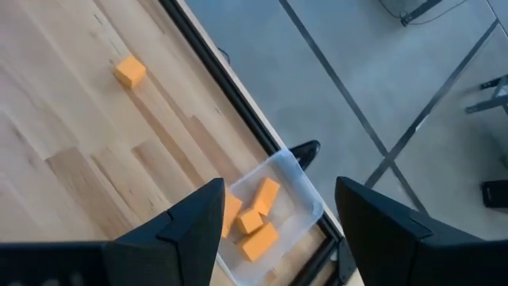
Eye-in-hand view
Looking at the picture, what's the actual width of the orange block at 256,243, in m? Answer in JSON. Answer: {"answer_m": 0.034}
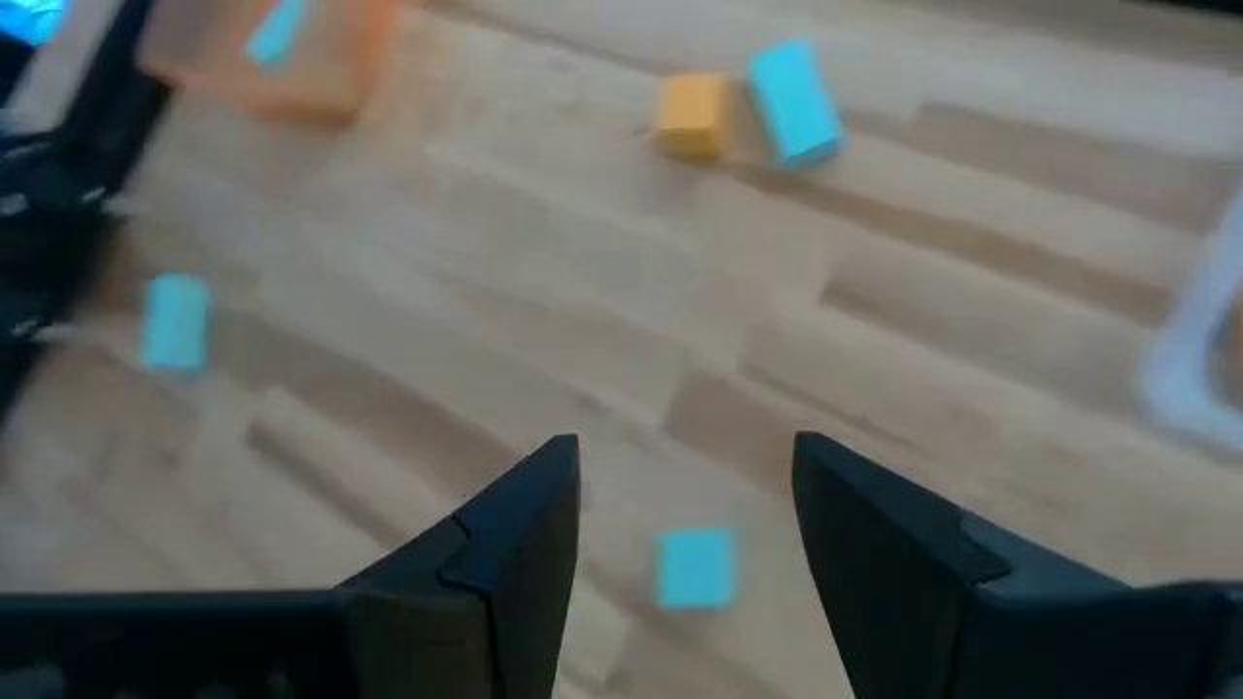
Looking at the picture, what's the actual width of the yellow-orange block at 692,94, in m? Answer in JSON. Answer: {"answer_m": 0.033}
